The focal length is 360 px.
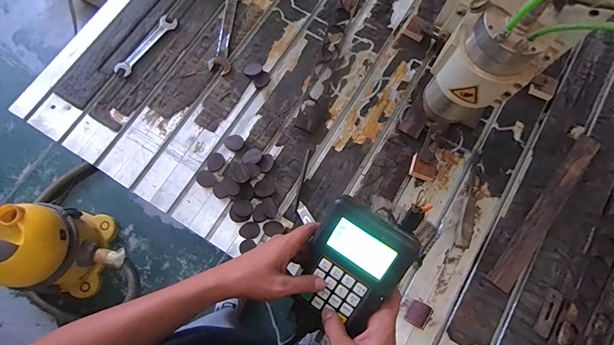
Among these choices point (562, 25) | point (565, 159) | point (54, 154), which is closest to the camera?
point (562, 25)

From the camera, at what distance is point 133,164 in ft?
2.528

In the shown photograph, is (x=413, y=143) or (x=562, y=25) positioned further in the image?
(x=413, y=143)

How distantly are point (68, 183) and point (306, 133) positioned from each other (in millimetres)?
1220

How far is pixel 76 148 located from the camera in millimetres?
779

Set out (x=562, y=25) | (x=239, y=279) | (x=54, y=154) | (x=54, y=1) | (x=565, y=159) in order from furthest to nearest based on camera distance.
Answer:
1. (x=54, y=1)
2. (x=54, y=154)
3. (x=565, y=159)
4. (x=562, y=25)
5. (x=239, y=279)

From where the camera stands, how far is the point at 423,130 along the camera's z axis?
825 millimetres

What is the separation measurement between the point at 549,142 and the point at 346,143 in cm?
47.2

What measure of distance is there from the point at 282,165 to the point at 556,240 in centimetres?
60.3

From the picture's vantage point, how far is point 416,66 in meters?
0.887

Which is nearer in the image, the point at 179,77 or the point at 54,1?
the point at 179,77

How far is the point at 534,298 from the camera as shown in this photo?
0.745 metres

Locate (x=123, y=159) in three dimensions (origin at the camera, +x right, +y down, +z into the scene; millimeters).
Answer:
(-408, -30, 774)

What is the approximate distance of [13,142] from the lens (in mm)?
1541

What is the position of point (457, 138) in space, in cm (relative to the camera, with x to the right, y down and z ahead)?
(34.4, -7.7, 84.0)

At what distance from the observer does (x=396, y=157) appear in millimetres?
814

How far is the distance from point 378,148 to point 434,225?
0.205 metres

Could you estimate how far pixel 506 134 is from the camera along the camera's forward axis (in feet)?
2.795

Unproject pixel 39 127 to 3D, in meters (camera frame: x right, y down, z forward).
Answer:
(-0.611, -0.104, 0.789)

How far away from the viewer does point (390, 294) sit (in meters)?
0.414

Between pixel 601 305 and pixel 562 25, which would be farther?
pixel 601 305

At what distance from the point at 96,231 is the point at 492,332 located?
1.361 m

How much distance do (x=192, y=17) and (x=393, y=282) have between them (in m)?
0.800
